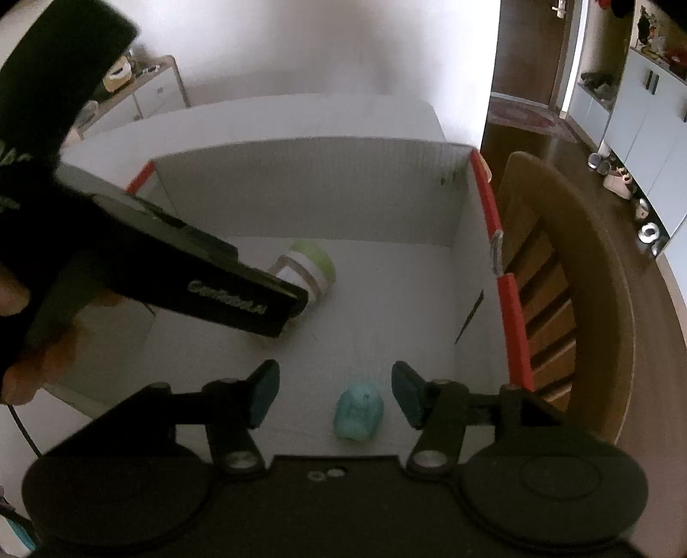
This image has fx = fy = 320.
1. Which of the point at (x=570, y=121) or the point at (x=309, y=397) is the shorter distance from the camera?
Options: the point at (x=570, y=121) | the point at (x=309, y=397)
the point at (x=309, y=397)
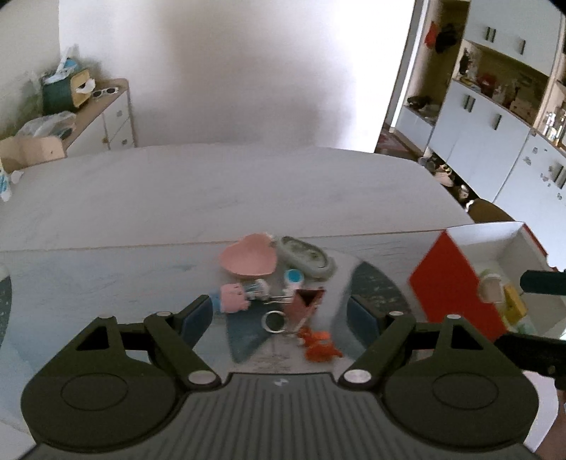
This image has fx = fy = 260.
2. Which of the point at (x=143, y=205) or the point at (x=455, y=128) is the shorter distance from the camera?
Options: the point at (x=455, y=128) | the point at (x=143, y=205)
the point at (x=143, y=205)
